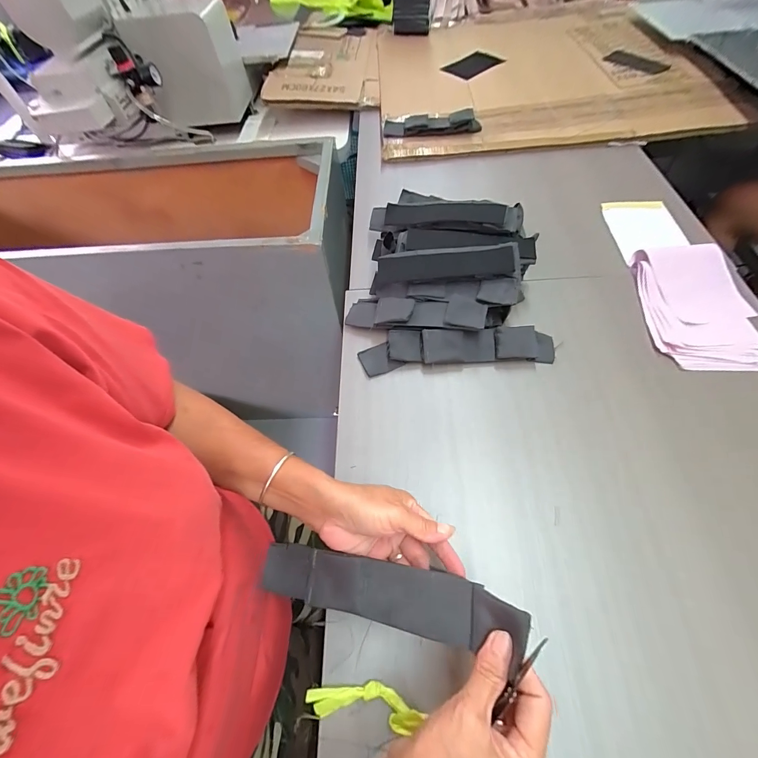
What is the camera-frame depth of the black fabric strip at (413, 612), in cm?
28.4
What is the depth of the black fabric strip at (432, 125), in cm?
76.8
